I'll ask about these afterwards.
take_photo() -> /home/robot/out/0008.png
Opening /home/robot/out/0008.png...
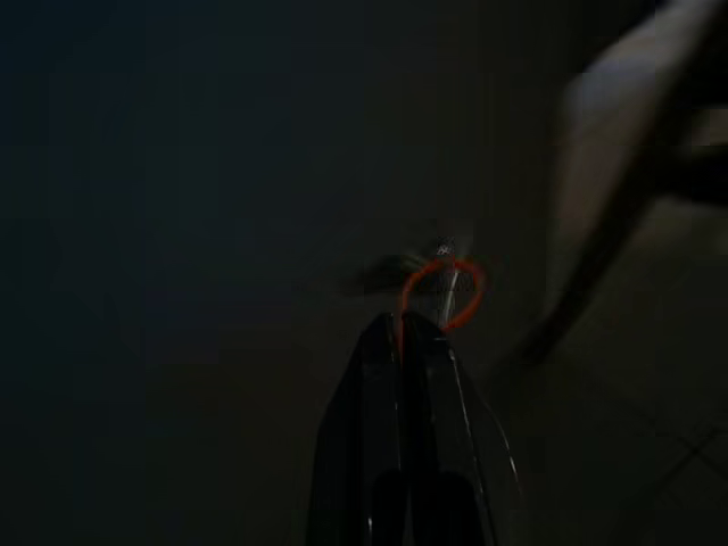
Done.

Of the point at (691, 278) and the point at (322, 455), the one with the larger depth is the point at (691, 278).
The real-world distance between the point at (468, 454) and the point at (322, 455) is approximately 0.9 inches.
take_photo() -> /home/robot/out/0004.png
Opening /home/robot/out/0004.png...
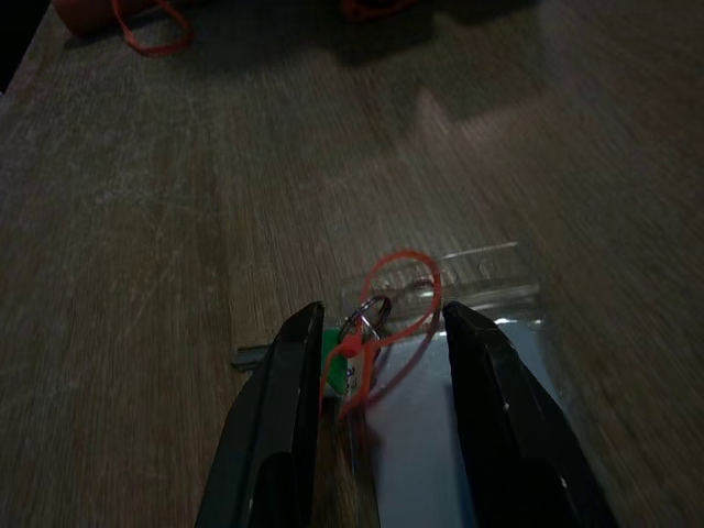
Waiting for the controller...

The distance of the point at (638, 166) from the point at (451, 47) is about 4.8 inches.
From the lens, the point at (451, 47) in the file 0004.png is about 9.3 inches away.
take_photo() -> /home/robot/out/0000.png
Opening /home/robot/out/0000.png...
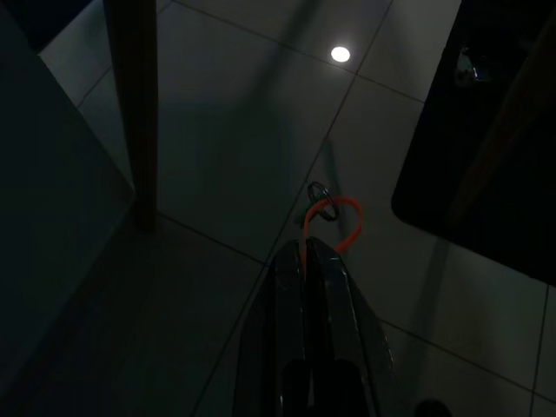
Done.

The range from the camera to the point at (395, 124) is 35.1 inches.
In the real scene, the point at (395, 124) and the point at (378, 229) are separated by 11.6 inches, point to point.
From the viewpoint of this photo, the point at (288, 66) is 37.0 inches away.
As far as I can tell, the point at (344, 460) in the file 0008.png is 2.9 inches from the camera.
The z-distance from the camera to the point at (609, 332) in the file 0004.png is 5.0 inches.
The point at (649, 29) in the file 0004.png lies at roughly 8.4 inches from the camera.
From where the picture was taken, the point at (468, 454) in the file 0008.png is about 2.8 inches away.
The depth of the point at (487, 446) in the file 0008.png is 2.9 inches.
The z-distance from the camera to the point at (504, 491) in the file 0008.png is 2.7 inches.
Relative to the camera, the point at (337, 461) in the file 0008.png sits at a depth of 2.9 inches.
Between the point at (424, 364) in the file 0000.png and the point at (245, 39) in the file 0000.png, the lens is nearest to the point at (424, 364) in the file 0000.png.
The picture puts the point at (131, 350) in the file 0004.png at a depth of 6.2 inches.
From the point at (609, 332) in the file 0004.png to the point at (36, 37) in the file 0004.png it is 17.2 inches.
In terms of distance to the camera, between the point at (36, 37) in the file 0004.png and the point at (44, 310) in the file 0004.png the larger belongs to the point at (36, 37) in the file 0004.png.
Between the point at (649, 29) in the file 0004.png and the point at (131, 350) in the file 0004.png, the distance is 10.8 inches.
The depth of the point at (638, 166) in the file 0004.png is 6.4 inches.
